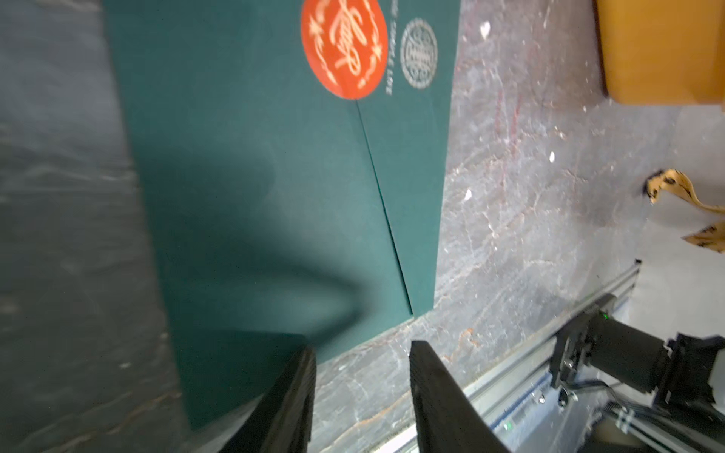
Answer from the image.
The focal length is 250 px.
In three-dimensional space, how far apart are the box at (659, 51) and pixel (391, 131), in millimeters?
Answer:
About 202mm
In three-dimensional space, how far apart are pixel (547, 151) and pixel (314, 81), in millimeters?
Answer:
About 172mm
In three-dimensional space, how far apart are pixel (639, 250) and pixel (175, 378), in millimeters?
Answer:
About 691mm
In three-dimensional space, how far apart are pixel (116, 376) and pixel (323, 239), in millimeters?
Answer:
About 65mm
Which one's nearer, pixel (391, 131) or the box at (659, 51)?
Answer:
Pixel (391, 131)
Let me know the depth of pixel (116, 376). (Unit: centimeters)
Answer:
About 6.5cm
